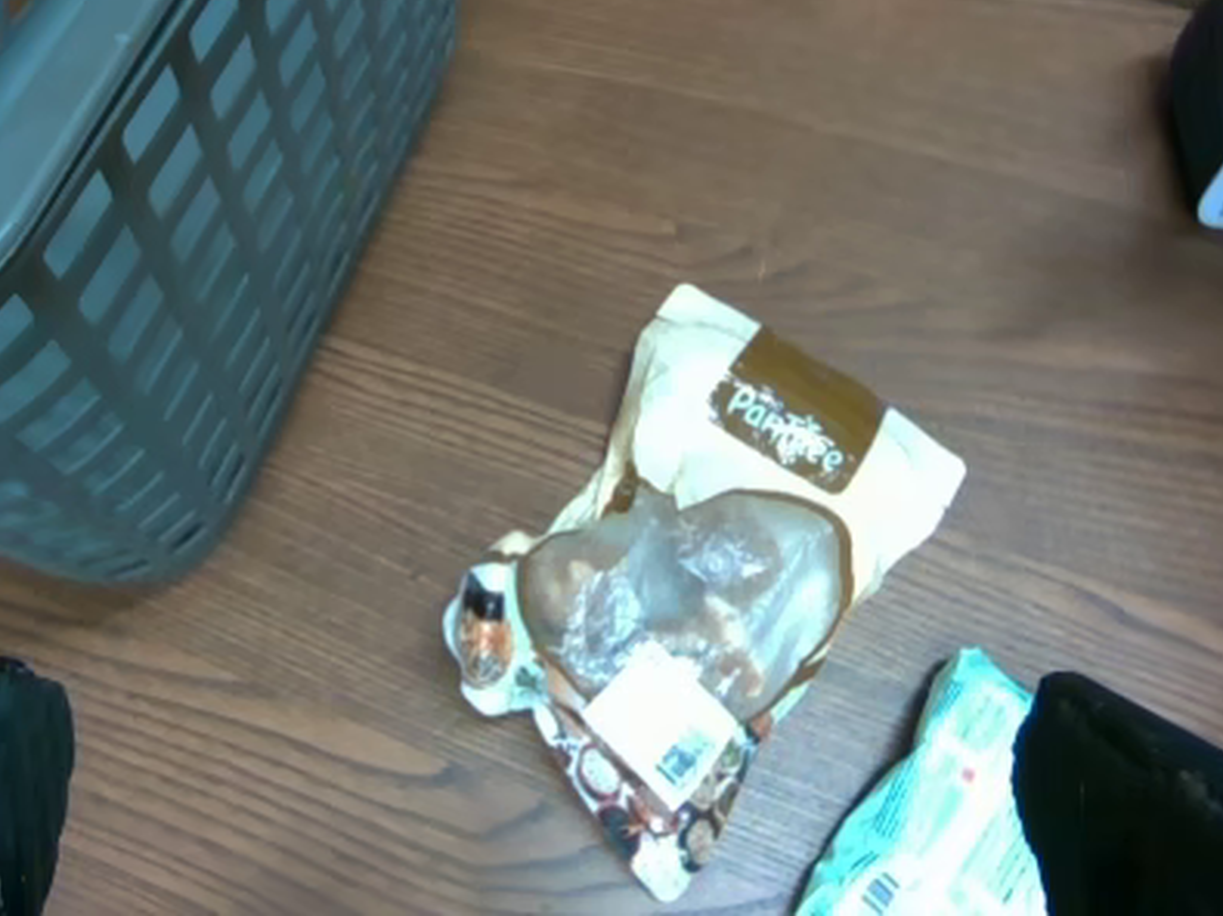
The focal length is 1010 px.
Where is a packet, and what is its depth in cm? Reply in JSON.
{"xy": [642, 623], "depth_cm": 38.7}
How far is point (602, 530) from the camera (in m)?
0.409
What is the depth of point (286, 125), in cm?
33.8
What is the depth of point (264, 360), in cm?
38.4
